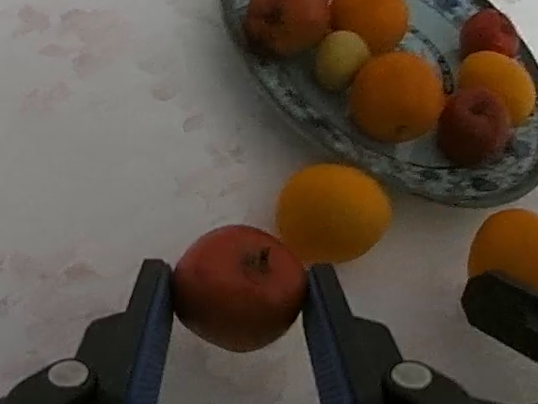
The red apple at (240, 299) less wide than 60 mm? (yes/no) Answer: Yes
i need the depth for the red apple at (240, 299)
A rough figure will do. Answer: Around 0.10 m
